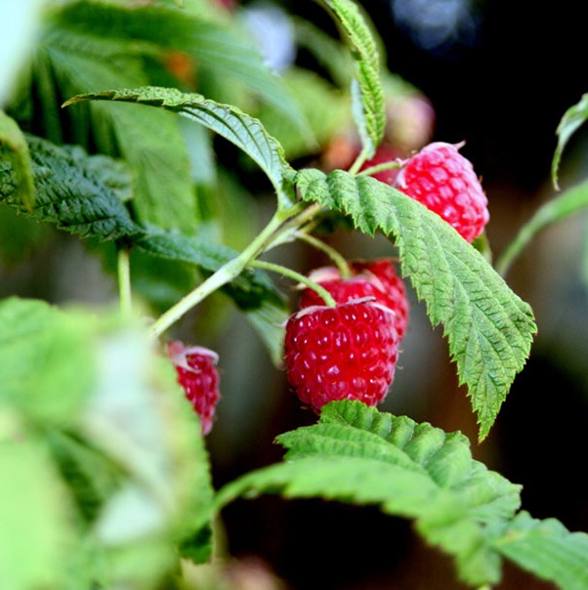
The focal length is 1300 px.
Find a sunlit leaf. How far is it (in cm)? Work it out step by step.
Pixel: (442, 282)
Opposite edges: (341, 171), (517, 372)
Apparent size = sqrt((517 - 341)^2 + (372 - 171)^2) = 267 px
Physical size: about 4.5 cm
Depth = focal length * physical size / apparent size = 1300 * 4.5 / 267 = 21.9 cm
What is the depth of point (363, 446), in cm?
20.4
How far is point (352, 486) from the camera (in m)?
0.160
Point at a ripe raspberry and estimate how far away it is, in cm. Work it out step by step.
Pixel: (341, 353)
Opposite edges: (286, 363), (398, 342)
Apparent size = sqrt((398 - 286)^2 + (363 - 342)^2) = 114 px
Physical size: about 2.2 cm
Depth = focal length * physical size / apparent size = 1300 * 2.2 / 114 = 25.1 cm
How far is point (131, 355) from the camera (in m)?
0.142
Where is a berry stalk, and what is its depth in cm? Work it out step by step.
Pixel: (226, 271)
Opposite edges: (151, 335), (298, 210)
Apparent size = sqrt((298 - 151)^2 + (335 - 210)^2) = 193 px
Physical size: about 3.3 cm
Depth = focal length * physical size / apparent size = 1300 * 3.3 / 193 = 22.2 cm
